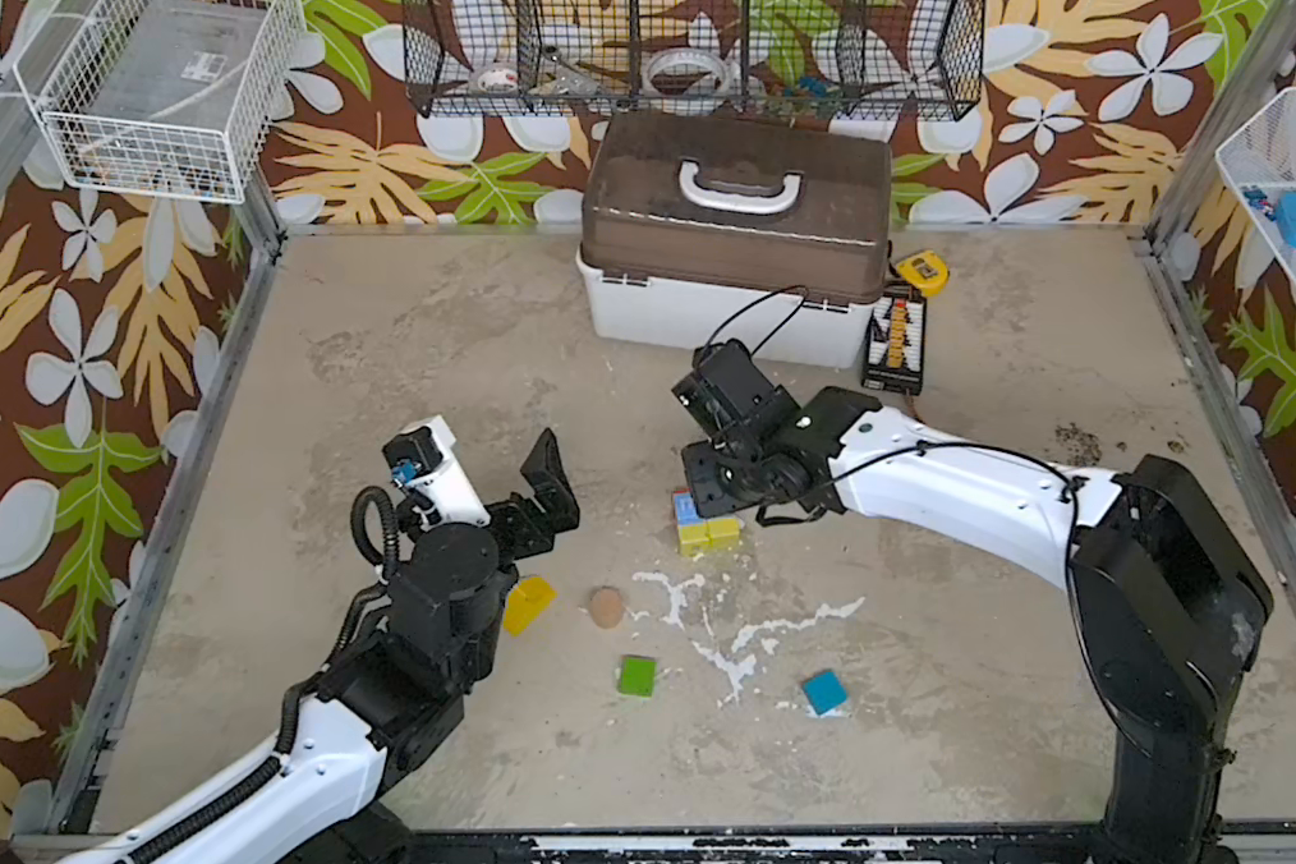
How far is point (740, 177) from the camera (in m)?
0.981
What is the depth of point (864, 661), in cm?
88.2
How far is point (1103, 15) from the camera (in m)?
1.028
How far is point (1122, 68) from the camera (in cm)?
108.3
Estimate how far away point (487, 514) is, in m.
0.716
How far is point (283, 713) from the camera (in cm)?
56.7
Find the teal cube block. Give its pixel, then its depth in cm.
(826, 692), 85.9 cm
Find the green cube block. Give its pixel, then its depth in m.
(637, 674), 0.868 m
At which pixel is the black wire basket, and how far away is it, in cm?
(638, 14), 98.5 cm
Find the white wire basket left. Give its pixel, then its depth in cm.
(171, 72), 87.3 cm
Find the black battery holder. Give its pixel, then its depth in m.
(896, 335), 1.103 m
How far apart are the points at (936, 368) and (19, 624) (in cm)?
93.6
